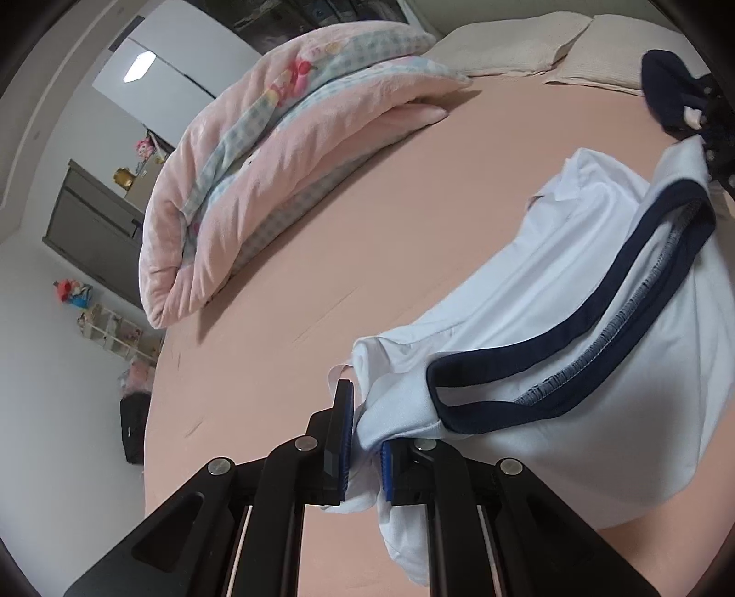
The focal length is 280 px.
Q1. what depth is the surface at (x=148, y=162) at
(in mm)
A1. 1209 mm

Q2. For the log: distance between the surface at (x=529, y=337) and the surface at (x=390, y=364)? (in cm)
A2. 12.2 cm

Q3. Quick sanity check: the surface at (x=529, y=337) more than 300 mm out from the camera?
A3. no

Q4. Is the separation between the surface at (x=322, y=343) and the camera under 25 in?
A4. yes

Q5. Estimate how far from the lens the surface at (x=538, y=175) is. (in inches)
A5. 10.1 in

